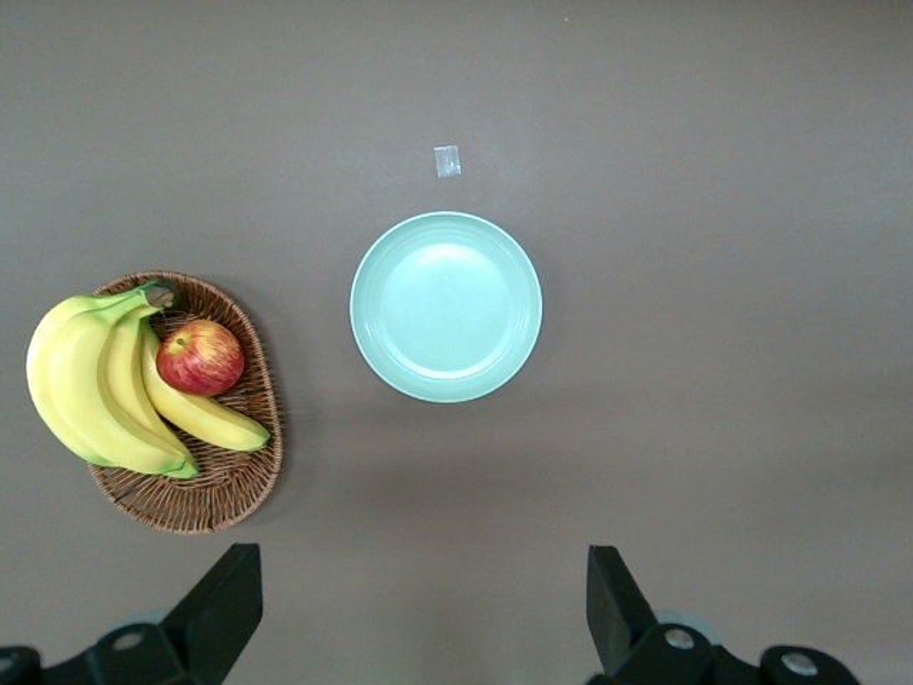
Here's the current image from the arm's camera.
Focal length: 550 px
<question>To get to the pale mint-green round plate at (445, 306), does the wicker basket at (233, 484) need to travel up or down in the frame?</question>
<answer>up</answer>
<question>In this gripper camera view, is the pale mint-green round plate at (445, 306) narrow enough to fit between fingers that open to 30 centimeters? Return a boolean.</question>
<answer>true</answer>
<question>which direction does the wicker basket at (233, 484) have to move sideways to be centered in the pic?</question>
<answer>right</answer>
